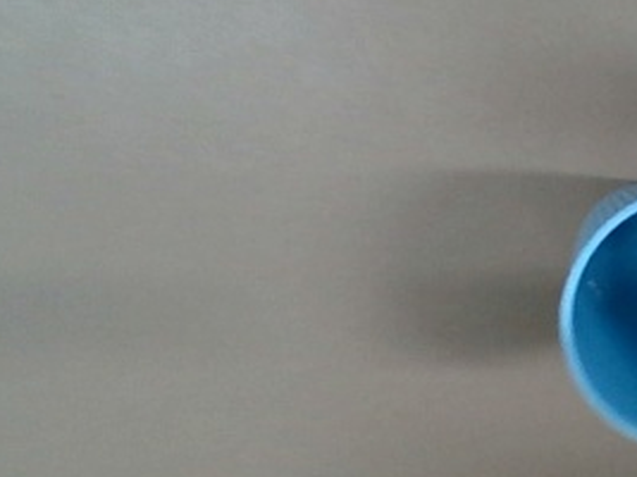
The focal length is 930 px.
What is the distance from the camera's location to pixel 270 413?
405 mm

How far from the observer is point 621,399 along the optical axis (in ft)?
0.951

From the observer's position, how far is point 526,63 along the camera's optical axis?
0.358 meters

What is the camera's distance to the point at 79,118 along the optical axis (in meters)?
0.391

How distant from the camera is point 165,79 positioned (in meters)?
0.383

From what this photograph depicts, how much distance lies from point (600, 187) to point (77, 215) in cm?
21.3

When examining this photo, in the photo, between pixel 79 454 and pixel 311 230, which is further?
pixel 79 454

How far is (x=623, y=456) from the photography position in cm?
38.4

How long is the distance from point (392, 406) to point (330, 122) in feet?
0.402

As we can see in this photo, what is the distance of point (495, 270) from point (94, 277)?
0.542 feet

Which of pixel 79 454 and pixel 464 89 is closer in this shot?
pixel 464 89

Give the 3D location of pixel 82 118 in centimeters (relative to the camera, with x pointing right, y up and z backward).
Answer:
(-9.2, 4.8, -39.1)

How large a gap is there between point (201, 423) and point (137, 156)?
116 mm

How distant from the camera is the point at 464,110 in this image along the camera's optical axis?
36.6 centimetres

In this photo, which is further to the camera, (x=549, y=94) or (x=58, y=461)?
(x=58, y=461)

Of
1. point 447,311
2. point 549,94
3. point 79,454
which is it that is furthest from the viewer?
point 79,454

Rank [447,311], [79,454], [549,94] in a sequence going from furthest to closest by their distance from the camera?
1. [79,454]
2. [447,311]
3. [549,94]

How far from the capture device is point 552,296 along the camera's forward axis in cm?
37.6

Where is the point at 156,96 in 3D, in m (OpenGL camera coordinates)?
(-0.062, 0.056, -0.385)

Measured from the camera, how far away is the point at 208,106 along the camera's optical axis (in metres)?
0.382

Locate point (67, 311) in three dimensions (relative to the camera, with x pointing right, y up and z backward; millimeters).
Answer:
(-101, -30, -409)

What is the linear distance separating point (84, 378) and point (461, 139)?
0.618 feet

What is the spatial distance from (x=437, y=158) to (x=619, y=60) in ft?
0.270
